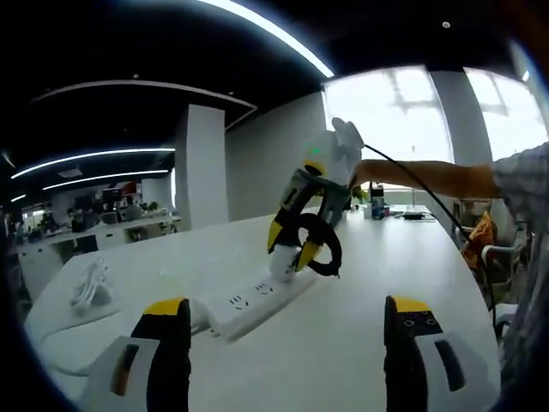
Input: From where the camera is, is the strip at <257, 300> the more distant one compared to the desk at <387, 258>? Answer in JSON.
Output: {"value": false}
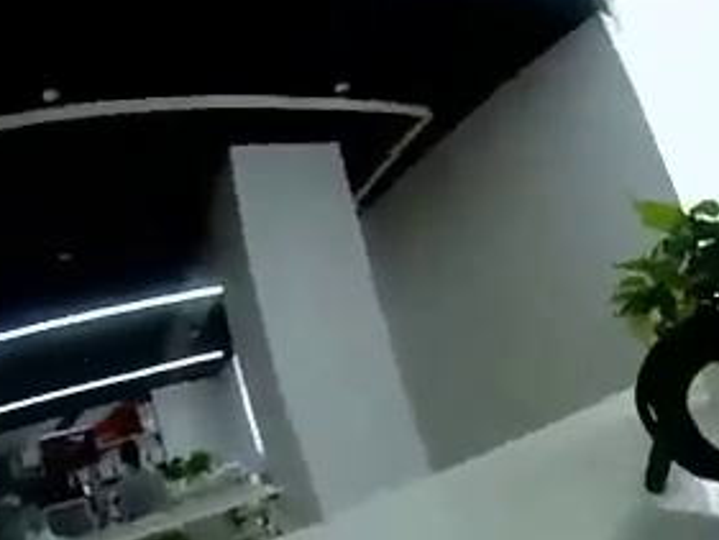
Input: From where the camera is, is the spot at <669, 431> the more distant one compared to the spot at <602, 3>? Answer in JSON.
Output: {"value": false}
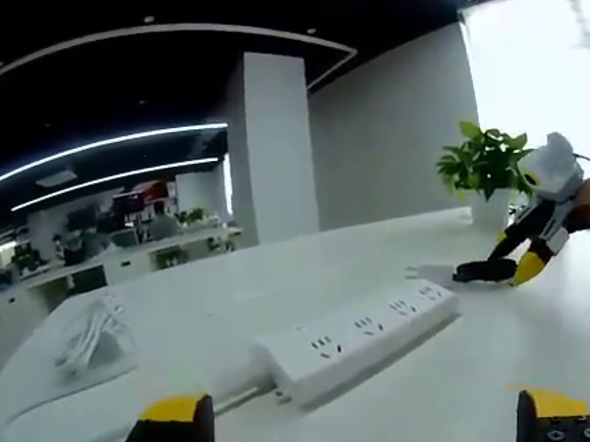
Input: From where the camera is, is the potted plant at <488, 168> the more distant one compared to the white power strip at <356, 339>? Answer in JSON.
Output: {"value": true}
